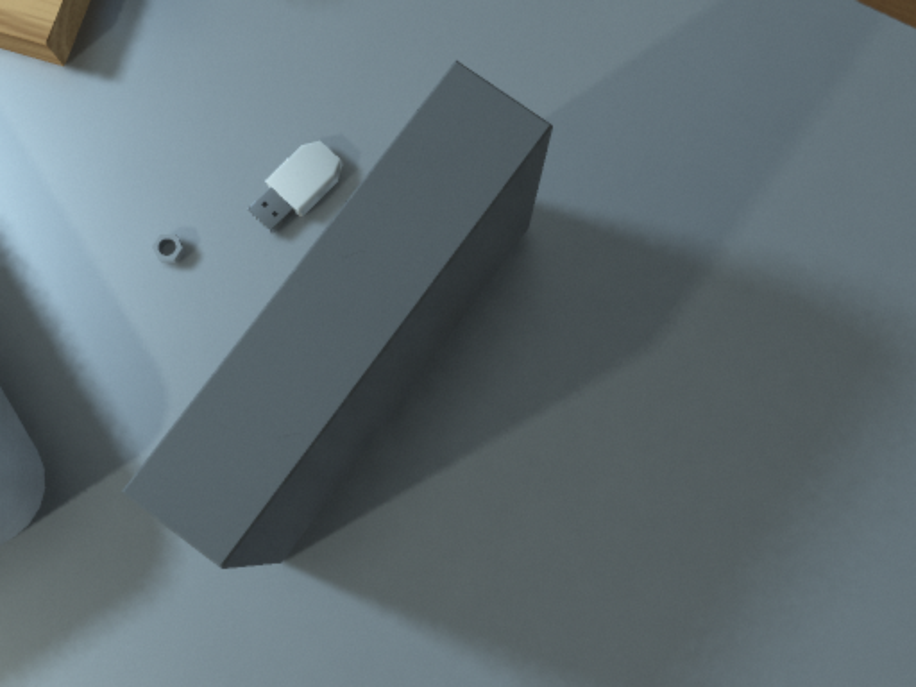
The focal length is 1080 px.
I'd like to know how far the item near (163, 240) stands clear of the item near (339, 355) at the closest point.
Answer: 63 mm
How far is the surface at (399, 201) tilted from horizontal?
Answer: 0 degrees
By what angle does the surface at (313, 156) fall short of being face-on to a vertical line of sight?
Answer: 6 degrees
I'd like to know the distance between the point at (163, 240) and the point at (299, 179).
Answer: 54 mm
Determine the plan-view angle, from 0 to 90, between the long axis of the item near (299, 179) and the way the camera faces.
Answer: 42 degrees
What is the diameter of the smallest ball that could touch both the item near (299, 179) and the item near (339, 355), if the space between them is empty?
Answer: 34 mm
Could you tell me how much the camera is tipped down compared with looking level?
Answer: 79 degrees
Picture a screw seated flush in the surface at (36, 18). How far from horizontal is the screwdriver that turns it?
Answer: 90 degrees
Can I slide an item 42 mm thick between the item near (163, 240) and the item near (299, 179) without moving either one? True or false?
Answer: false
